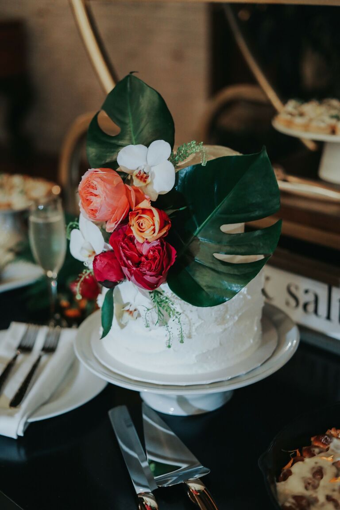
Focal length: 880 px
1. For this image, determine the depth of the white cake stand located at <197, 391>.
107.4 centimetres
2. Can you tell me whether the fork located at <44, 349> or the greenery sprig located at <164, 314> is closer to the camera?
the greenery sprig
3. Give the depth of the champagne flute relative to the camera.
136.5 centimetres
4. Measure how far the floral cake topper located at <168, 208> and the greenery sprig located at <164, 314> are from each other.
13.0 centimetres
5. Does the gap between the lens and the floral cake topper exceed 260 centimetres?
no
